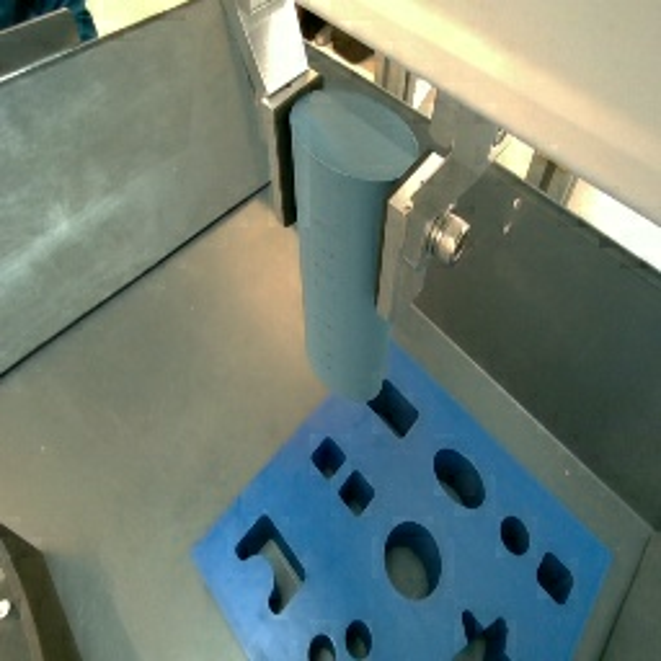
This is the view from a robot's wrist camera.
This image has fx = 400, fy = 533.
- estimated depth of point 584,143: 68 mm
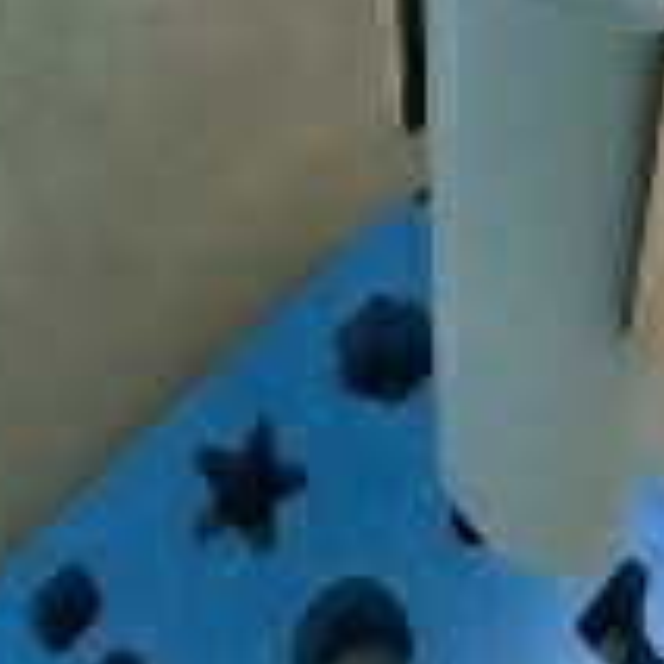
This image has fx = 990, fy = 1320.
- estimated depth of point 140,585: 375 mm
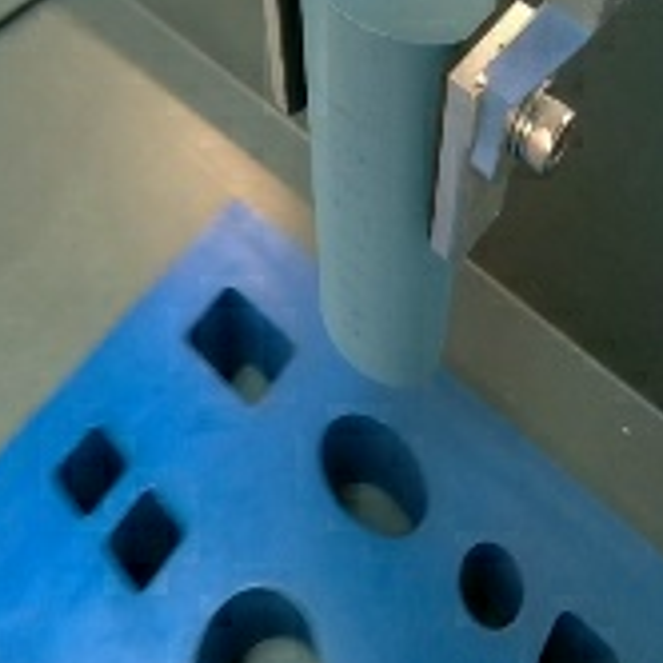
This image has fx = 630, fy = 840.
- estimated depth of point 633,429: 297 mm
